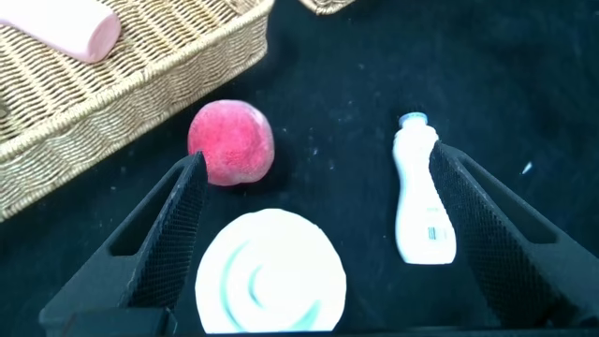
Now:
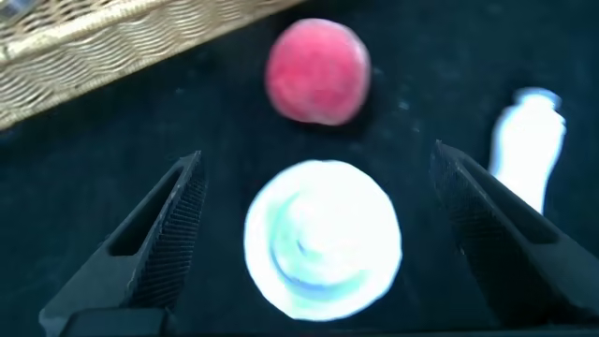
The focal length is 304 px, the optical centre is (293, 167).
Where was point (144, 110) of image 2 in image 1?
[81, 213]
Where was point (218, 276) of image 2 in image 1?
out of view
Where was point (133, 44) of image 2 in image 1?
[62, 155]
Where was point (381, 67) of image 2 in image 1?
[287, 126]
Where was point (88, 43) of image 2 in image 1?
[17, 162]
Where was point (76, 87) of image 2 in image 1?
[8, 207]
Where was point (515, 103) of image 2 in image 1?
[401, 127]
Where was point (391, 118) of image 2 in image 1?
[307, 164]
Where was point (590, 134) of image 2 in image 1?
[466, 137]
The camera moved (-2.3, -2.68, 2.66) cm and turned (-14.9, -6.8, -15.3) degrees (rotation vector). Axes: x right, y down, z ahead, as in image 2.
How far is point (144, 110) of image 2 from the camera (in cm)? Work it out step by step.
Same point in image 1: (81, 213)
Lens distortion: small
With the camera's turn undone = (81, 213) rotated by (14.9, 6.8, 15.3) degrees = (133, 84)
Disparity in y = 84 - 110 = -26 px
Pixels from centre = 84 - 167 = -83 px
Depth = (focal length * move down - pixels from centre * move ahead) / disparity = (304 * (-2.68) - (-83) * 2.66) / (-26) = (-814.72 - (-220.78)) / (-26) = -593.94 / (-26) = 22.8 cm
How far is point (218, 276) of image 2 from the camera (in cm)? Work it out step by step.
Same point in image 1: out of view, so can't triangulate
Depth ~ 22.0 cm
